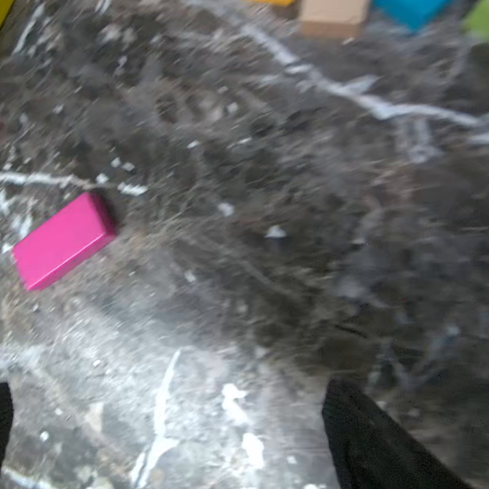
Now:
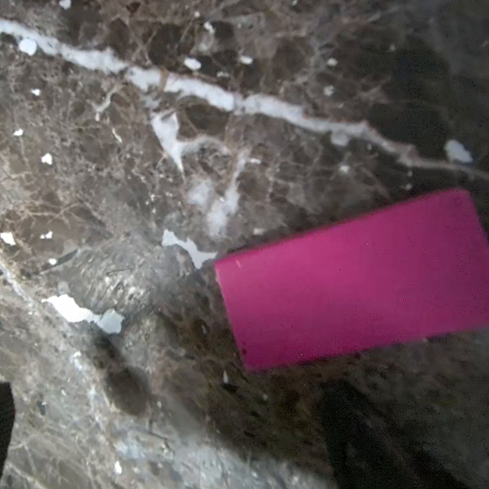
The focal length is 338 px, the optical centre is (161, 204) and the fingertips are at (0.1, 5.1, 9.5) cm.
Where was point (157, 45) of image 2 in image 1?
out of view
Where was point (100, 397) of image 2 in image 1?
out of view
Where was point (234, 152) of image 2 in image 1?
[27, 200]
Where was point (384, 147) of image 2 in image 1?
[78, 184]
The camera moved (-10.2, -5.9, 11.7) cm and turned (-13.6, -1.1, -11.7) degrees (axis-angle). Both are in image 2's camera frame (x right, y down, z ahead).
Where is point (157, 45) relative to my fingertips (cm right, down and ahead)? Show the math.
Match in image 1: out of view, so can't triangulate
Depth by eye ≈ 11.3 cm
Right of the camera ≈ -0.1 cm
Down from the camera ≈ -5.0 cm
From the fingertips = (right, down, depth) − fingertips = (-0.1, -5.0, 11.3) − (0.1, 5.1, 9.5) = (-0.2, -10.1, 1.8) cm
Between the fingers? no
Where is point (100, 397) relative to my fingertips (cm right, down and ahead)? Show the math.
Match in image 1: out of view, so can't triangulate
Depth by eye ≈ 12.1 cm
Right of the camera ≈ -2.2 cm
Down from the camera ≈ 6.4 cm
From the fingertips = (right, down, depth) − fingertips = (-2.2, 6.4, 12.1) − (0.1, 5.1, 9.5) = (-2.3, 1.3, 2.6) cm
Between the fingers? no
